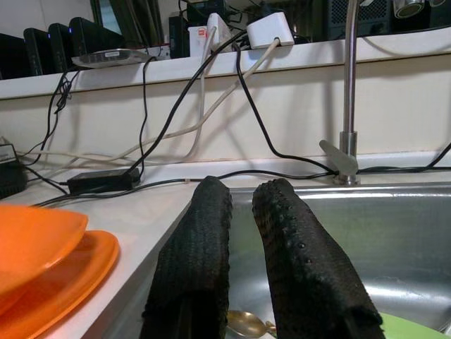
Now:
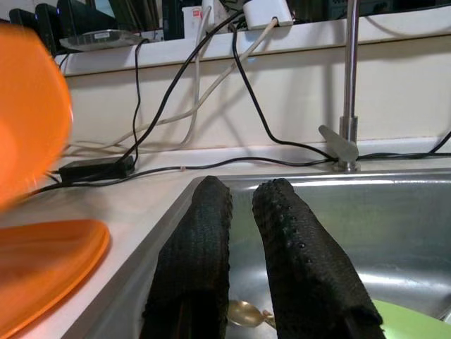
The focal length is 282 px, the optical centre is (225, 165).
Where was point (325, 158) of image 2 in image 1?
[325, 171]
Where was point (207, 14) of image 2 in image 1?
[212, 34]
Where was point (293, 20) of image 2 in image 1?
[294, 39]
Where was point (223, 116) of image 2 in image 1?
[226, 130]
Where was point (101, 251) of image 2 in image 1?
[111, 261]
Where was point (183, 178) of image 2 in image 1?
[188, 190]
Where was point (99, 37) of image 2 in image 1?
[110, 56]
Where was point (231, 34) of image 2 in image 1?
[235, 52]
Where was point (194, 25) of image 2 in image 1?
[200, 43]
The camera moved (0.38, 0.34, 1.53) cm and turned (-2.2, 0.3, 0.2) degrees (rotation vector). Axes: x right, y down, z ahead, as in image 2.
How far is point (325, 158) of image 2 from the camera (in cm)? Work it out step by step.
In image 1: (325, 171)
Lens distortion: small
Without the rotation = (325, 171) rotated by (2.2, -0.3, -0.2) degrees = (323, 160)
Shift in x = 323 - 325 = -2 px, too small to triangulate
Depth by eye ≈ 51.8 cm
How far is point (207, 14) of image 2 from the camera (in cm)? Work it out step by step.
In image 1: (212, 34)
Lens distortion: small
Without the rotation = (212, 34) rotated by (2.2, -0.3, -0.2) degrees = (210, 21)
Shift in y = 21 - 14 = 7 px, too small to triangulate
Depth by eye ≈ 47.8 cm
